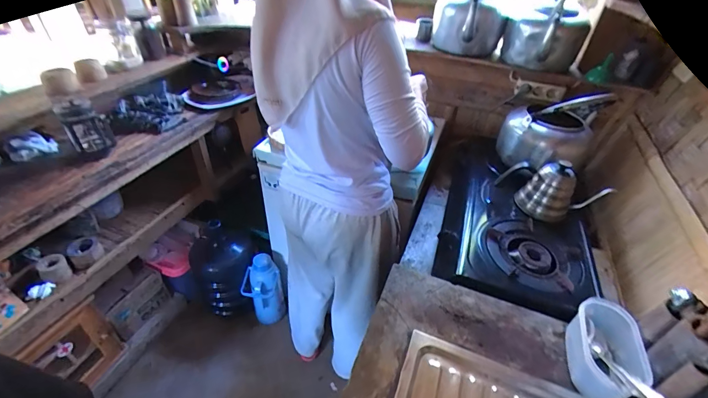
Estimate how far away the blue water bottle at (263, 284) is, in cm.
153.3
